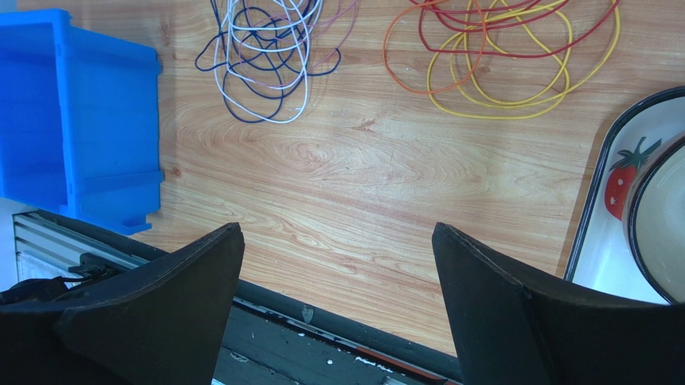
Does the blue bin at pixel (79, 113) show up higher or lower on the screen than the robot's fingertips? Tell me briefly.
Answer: The blue bin at pixel (79, 113) is higher in the photo.
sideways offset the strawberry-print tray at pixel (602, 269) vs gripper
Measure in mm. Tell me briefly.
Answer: About 203 millimeters to the right.
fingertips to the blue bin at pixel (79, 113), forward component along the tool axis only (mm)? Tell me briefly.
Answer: Looks like 199 millimeters.
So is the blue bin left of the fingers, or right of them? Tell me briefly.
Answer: Left, as far as I can tell.
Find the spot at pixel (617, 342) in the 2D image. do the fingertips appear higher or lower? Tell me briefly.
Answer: The fingertips are higher in the 2D image.
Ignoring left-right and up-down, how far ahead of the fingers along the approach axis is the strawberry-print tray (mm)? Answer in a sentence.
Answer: I'd say 39 millimeters.
